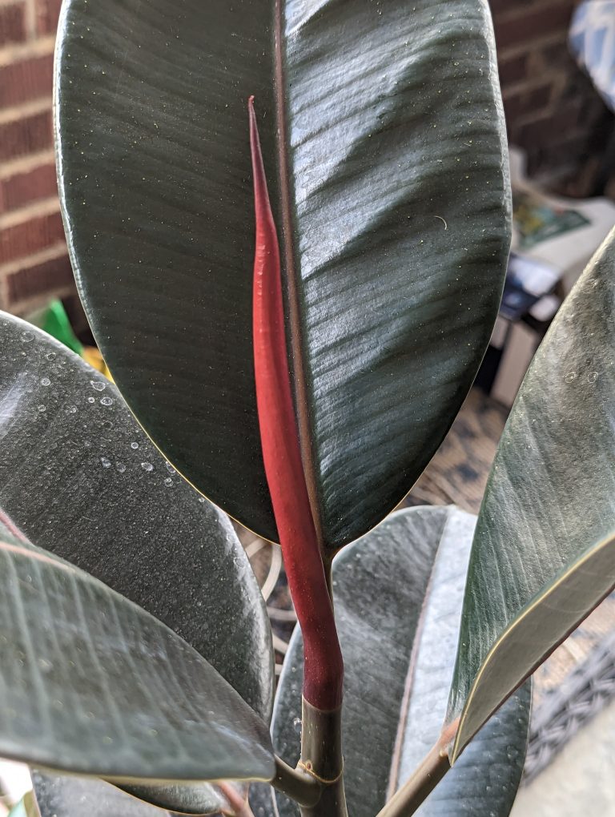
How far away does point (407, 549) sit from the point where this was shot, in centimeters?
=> approx. 44.8 cm
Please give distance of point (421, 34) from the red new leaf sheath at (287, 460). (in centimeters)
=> approx. 12.6 cm
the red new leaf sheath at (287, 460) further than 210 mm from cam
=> yes
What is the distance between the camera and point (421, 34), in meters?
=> approx. 0.360 m
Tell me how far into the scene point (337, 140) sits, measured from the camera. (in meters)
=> approx. 0.364 m
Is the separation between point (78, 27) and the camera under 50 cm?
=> yes
